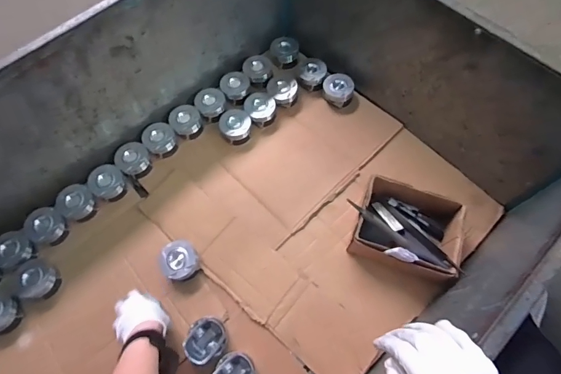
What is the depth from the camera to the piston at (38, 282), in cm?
77.8
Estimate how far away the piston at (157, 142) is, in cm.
90.2
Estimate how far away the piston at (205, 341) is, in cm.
70.0
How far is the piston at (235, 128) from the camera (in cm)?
92.9
